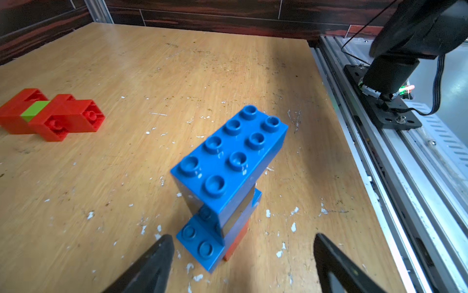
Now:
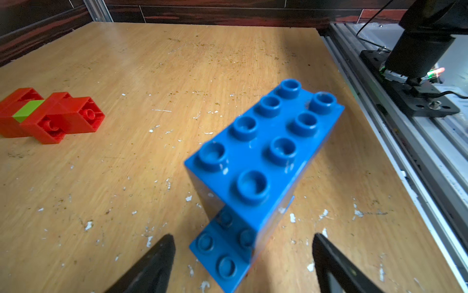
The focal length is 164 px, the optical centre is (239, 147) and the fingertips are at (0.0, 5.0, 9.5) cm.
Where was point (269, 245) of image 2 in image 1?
[246, 235]
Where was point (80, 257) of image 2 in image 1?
[83, 241]
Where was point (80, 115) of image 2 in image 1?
[83, 116]
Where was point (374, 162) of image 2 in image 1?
[343, 168]
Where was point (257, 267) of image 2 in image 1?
[235, 254]
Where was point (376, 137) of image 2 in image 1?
[348, 145]
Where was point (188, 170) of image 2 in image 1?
[173, 176]
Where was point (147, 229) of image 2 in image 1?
[142, 220]
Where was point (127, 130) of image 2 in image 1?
[125, 131]
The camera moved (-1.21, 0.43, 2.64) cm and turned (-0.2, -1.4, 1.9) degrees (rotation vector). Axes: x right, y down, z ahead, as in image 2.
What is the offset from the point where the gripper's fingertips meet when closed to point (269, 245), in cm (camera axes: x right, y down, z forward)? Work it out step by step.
Same point in image 1: (246, 235)
Lens distortion: small
Without the rotation = (246, 235) rotated by (0.2, 1.4, -1.9) degrees = (253, 234)
Disparity in x = 253 - 269 = -16 px
Pixels from centre = 253 - 239 = 14 px
Depth = (focal length × move right - pixels from centre × move ahead) / disparity = (164 × (-1.21) - 14 × 2.64) / (-16) = (-198.44 - 36.96) / (-16) = -235.4 / (-16) = 14.7 cm
Right of the camera ≈ 2.7 cm
Down from the camera ≈ 8.2 cm
From the fingertips = (right, down, depth) - fingertips = (2.7, 8.2, 14.7) - (0.0, 5.0, 9.5) = (2.7, 3.2, 5.2) cm
Is that point where the fingertips would close? no
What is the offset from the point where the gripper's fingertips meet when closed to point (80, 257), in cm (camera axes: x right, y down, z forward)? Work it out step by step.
Same point in image 1: (83, 241)
Lens distortion: small
Without the rotation = (83, 241) rotated by (0.2, 1.4, -1.9) degrees = (94, 243)
Disparity in x = 94 - 80 = 14 px
Pixels from centre = 94 - 239 = -145 px
Depth = (focal length × move right - pixels from centre × move ahead) / disparity = (164 × (-1.21) - (-145) × 2.64) / 14 = (-198.44 - (-382.8)) / 14 = 184.36 / 14 = 13.2 cm
Right of the camera ≈ -12.9 cm
Down from the camera ≈ 8.3 cm
From the fingertips = (right, down, depth) - fingertips = (-12.9, 8.3, 13.2) - (0.0, 5.0, 9.5) = (-12.9, 3.3, 3.7) cm
Is that point where the fingertips would close? no
